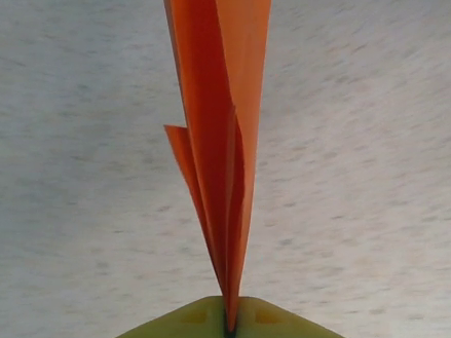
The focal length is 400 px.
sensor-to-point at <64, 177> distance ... 31.4 cm
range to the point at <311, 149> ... 28.6 cm
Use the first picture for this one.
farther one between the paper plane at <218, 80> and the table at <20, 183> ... the table
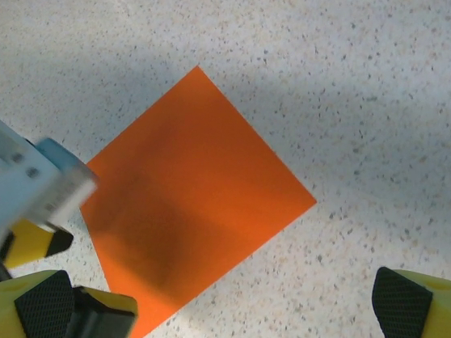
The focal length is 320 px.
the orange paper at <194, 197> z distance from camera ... 28.0 cm
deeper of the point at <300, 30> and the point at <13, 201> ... the point at <300, 30>
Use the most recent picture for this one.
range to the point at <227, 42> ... 32.4 cm
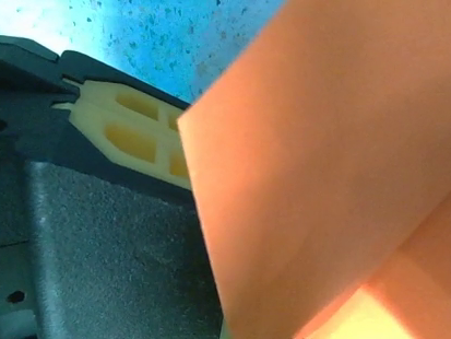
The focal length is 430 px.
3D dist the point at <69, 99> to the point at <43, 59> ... 1.6 cm
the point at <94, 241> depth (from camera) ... 6.9 cm
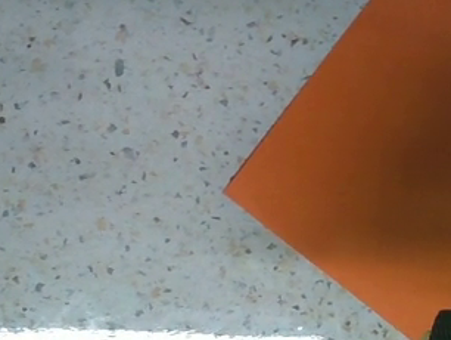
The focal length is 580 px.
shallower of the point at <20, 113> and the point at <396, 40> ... the point at <20, 113>
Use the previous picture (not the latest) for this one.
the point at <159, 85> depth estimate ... 14.3 cm
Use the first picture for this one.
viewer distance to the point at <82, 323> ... 29.5 cm
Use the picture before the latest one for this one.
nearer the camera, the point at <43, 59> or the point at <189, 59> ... the point at <43, 59>
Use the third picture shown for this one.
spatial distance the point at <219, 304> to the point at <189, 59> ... 7.7 cm
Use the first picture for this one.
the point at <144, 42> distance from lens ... 31.9 cm
